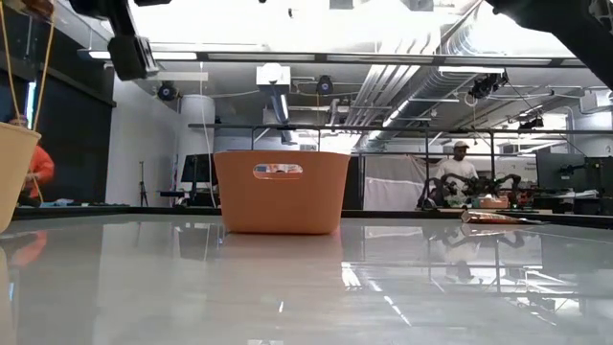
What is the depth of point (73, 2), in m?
0.228
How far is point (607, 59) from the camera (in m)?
0.339
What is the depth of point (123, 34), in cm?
24.0
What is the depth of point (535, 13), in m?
0.338
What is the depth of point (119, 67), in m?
0.246
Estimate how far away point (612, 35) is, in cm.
31.9
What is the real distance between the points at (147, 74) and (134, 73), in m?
0.012
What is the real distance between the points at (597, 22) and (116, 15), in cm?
45.2
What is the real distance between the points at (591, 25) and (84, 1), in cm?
47.2
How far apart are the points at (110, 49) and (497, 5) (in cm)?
39.4
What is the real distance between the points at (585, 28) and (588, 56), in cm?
3.7
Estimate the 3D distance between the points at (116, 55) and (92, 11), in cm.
4.4
